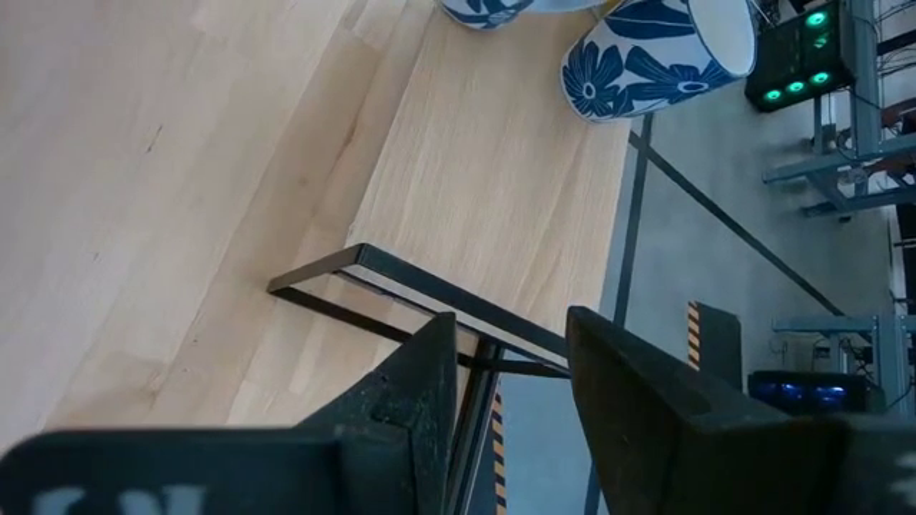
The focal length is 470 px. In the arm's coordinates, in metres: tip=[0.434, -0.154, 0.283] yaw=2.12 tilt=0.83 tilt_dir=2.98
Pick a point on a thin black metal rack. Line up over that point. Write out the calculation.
Thin black metal rack: at (422, 279)
Where the gripper would land: (238, 356)
Offset right in the image ≈ 0.044 m
Offset up in the image ≈ 0.034 m
Image right, in the arm's axes = (cos(yaw), sin(yaw)) = (cos(2.12), sin(2.12)) = (-0.522, 0.853)
Image up, in the arm's axes = (-sin(yaw), cos(yaw)) = (-0.853, -0.522)
Move = offset right · image right + offset up · image up = 0.044 · (-0.522, 0.853) + 0.034 · (-0.853, -0.522) = (-0.052, 0.020) m
Goal = tip + move = (0.434, -0.154) + (-0.052, 0.020) = (0.382, -0.134) m
Length of the move = √((-0.052)² + 0.020²) = 0.056 m
Lined up before the move (within 0.02 m)? 0.056 ≥ 0.02, so no
